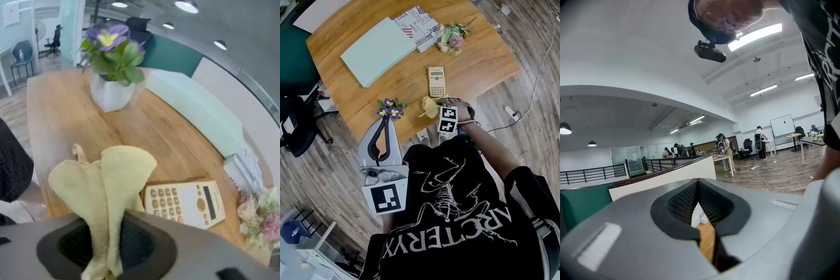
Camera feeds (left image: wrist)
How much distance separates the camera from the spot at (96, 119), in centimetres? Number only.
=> 19.6
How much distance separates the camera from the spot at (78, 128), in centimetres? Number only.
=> 17.0
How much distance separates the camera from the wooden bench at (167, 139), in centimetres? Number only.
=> 23.3
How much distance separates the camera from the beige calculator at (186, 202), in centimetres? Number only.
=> 14.5
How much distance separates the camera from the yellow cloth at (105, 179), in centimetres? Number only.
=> 7.1
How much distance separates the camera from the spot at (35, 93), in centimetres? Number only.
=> 19.2
